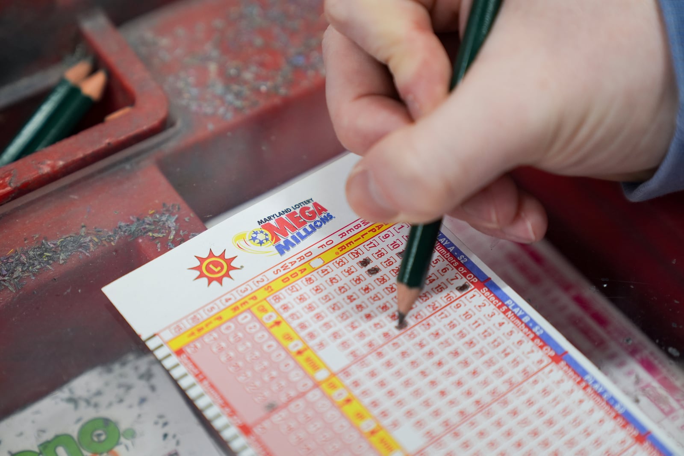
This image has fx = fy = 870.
**Question:** What width must the gripper clear to close on the green pencil near x=72, y=110?
**Answer:** 0.7 centimeters.

